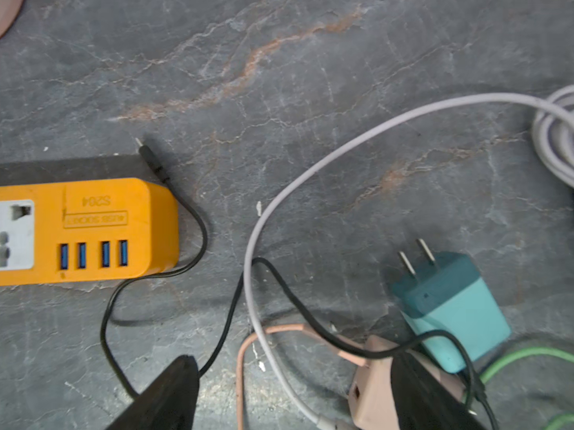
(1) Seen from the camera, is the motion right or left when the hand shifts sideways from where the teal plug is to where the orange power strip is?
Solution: left
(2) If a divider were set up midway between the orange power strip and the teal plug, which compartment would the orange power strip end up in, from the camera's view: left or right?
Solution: left
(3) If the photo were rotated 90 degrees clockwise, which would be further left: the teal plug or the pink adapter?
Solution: the pink adapter
